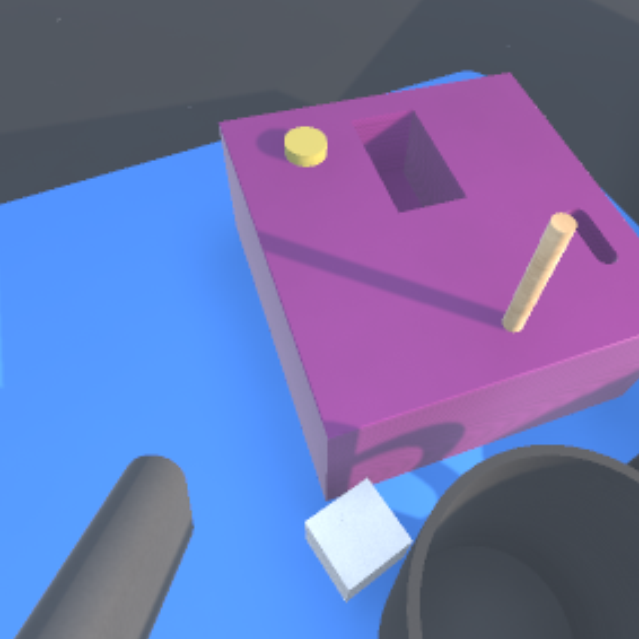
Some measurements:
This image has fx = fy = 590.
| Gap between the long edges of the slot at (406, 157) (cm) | 3 |
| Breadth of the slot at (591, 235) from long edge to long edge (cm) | 1 |
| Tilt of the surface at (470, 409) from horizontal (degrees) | 90 |
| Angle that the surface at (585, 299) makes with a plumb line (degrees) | 90 |
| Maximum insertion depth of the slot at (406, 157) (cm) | 4 |
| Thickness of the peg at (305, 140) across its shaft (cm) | 2 |
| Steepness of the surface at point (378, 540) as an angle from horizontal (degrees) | 0 |
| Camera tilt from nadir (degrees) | 32 |
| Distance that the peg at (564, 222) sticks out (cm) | 6 |
